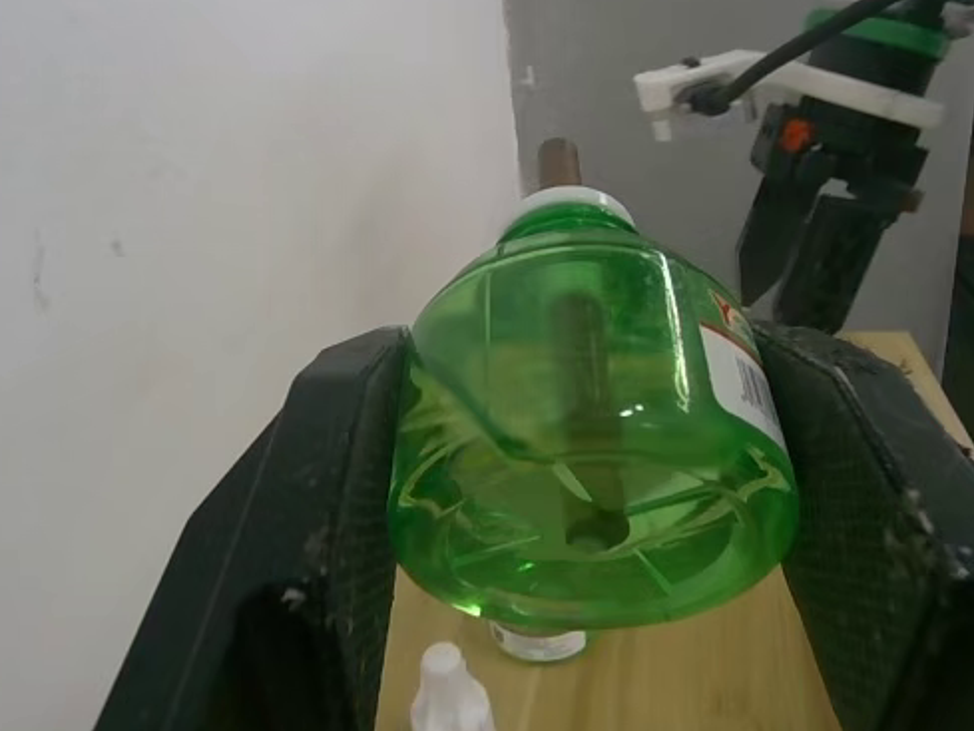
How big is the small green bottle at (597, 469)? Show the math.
Real size ≈ 5.4 cm
Edges: (579, 628), (628, 214)
Size in the image = √((628 - 579)² + (628 - 214)²) = 417 px
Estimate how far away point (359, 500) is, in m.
0.07
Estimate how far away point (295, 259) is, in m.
0.32
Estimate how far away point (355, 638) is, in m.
0.07
